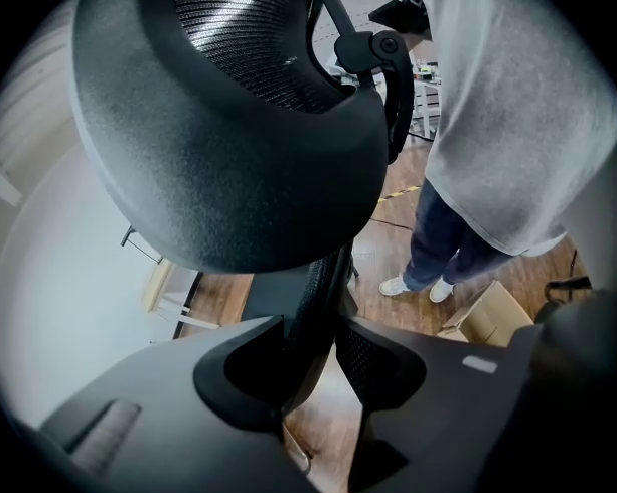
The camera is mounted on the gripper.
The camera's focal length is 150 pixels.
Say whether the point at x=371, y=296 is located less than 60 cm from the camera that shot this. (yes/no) no
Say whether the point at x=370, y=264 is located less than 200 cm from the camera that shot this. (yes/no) yes
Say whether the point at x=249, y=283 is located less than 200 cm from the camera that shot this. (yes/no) yes
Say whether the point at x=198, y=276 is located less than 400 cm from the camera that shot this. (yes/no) yes
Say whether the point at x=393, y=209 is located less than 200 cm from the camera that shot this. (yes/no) yes
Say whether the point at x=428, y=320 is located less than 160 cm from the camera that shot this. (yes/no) yes
